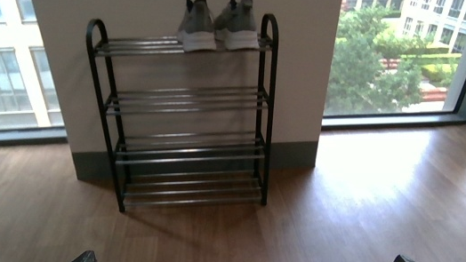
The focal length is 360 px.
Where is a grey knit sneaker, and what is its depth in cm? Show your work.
Location: (196, 27)
Edge pixels: (193, 1), (197, 50)
Size in the image = √((197 - 193)² + (50 - 1)²) = 49 px
Real size ≈ 11.9 cm
Depth = focal length · real size / size in the image = 360 · 11.9 / 49 = 87.4 cm
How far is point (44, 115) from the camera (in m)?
1.489
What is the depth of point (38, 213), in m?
1.056
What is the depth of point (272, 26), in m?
0.883
